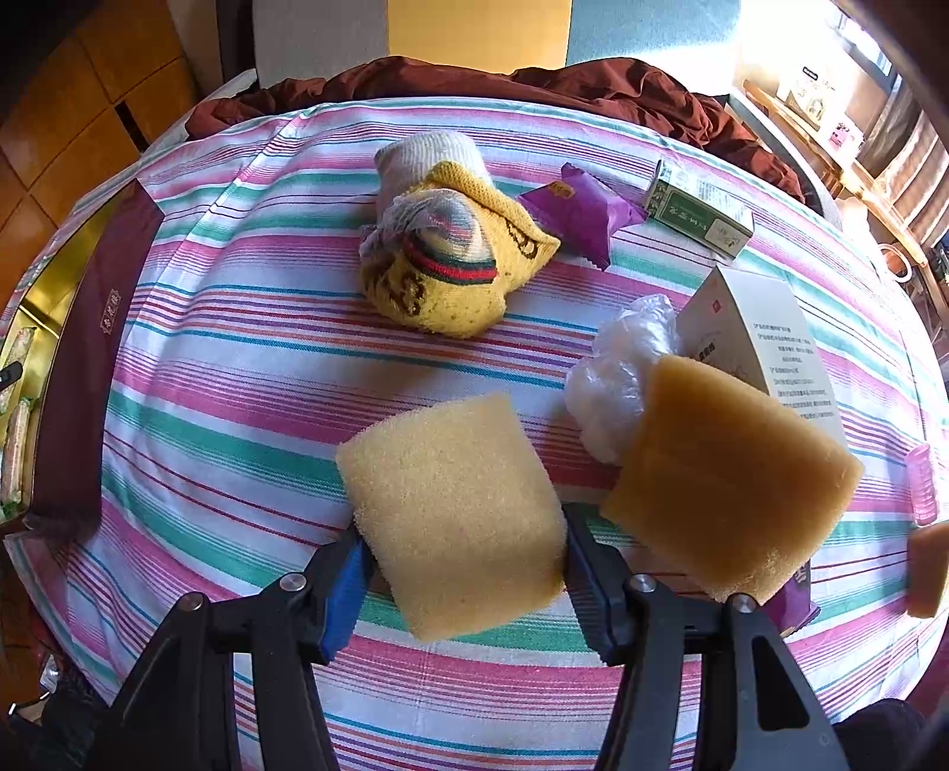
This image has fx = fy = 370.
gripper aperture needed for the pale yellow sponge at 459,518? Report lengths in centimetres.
~5.8 cm.

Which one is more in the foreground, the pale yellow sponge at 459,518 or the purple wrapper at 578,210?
The pale yellow sponge.

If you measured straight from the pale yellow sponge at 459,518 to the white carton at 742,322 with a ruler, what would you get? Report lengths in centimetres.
~12.1 cm.

